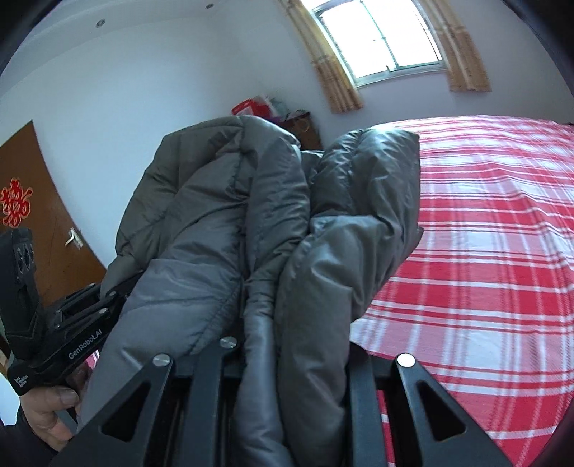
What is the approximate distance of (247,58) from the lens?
6.307 feet

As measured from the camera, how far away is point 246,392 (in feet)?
0.214

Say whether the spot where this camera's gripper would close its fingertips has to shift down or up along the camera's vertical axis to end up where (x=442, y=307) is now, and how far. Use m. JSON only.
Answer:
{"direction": "down", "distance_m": 0.030}

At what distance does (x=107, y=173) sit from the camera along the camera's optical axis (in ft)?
4.105

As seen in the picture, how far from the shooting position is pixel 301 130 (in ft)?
6.489

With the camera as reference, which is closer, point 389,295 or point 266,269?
point 266,269

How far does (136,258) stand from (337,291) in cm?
17.3

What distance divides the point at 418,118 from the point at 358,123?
2.017 ft

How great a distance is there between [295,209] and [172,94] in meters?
2.232

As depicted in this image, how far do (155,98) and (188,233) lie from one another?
2.123 meters

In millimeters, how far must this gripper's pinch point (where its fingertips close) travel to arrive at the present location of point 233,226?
57

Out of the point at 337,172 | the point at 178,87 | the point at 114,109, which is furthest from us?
the point at 178,87

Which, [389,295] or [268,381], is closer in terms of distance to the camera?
[268,381]

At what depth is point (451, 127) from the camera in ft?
2.072

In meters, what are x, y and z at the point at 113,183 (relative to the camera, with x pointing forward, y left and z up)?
(1.299, 1.293, 0.478)

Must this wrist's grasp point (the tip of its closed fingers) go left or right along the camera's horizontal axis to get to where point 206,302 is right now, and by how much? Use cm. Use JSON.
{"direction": "left", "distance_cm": 4.0}

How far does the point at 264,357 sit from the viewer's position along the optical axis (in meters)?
0.075

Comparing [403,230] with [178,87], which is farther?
[178,87]

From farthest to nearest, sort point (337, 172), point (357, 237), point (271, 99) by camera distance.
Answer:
point (271, 99) > point (337, 172) > point (357, 237)

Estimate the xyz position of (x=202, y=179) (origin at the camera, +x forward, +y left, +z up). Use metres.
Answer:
(0.143, 0.055, 0.046)

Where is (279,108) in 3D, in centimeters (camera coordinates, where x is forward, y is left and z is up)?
(210.8, 1.0, 150.6)

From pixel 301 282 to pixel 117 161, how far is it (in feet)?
6.228

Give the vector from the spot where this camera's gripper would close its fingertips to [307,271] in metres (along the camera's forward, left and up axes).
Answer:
(-0.046, -0.009, 0.027)

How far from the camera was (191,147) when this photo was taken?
153mm

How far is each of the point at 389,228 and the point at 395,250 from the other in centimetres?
1.1

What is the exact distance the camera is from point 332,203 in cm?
10.8

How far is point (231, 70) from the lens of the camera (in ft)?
6.275
